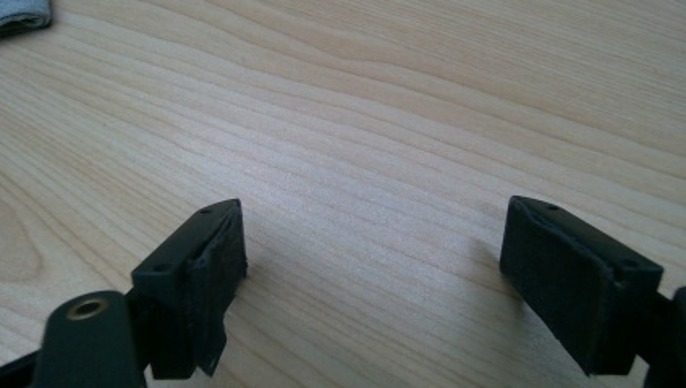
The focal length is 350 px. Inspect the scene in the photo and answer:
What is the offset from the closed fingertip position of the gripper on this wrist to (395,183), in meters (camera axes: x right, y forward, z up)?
(0.009, 0.007, 0.010)

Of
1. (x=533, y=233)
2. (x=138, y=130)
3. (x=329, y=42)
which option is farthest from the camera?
(x=329, y=42)

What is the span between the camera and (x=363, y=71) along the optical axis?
0.144m

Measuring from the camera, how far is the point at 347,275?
4.15 inches

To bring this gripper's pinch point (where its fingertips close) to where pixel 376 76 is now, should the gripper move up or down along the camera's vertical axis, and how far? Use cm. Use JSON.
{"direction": "up", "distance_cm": 5.4}

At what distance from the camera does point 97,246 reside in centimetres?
10.9

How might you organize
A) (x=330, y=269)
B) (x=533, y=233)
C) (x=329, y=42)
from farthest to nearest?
(x=329, y=42)
(x=330, y=269)
(x=533, y=233)

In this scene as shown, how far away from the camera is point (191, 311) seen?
6.3cm

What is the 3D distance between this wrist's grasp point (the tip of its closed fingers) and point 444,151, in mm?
38

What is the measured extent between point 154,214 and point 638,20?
8.51 inches

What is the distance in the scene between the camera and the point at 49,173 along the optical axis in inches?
4.78

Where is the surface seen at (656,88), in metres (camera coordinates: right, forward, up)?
(0.125, 0.139, 0.042)

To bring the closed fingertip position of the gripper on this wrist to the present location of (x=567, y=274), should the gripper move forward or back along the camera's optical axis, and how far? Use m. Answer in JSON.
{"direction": "back", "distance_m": 0.044}

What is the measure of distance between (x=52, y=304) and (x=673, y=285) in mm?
181

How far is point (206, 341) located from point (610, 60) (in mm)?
180

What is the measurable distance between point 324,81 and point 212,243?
9.2 centimetres

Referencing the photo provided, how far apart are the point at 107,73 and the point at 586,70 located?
19.7 cm

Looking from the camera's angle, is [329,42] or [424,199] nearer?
[424,199]

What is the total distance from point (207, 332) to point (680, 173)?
0.513 ft

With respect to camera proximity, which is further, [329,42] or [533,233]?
[329,42]

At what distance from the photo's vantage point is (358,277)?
105mm

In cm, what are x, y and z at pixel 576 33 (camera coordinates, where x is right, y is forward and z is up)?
(10.4, 15.4, 7.1)

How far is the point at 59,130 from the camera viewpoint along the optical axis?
0.130 m

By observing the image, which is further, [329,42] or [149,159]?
[329,42]

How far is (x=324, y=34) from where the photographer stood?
154 millimetres

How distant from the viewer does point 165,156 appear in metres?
0.125

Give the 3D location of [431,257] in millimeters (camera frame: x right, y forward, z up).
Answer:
(27, 108, -20)
